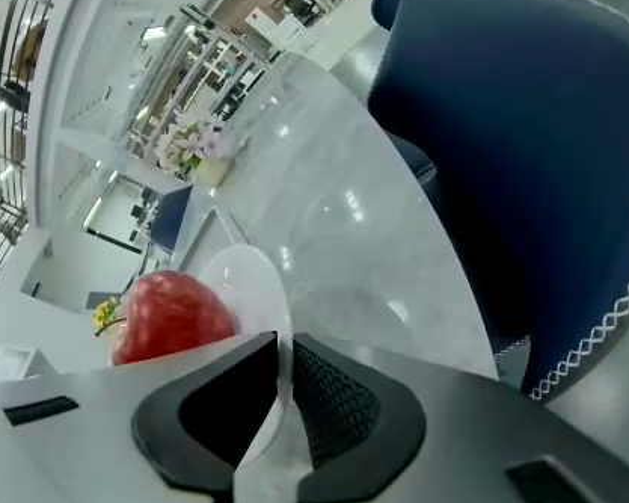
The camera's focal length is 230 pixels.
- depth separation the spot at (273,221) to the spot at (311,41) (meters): 3.27
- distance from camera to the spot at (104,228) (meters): 4.55
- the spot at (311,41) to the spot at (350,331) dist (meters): 5.54
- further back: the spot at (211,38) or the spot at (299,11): spot at (299,11)
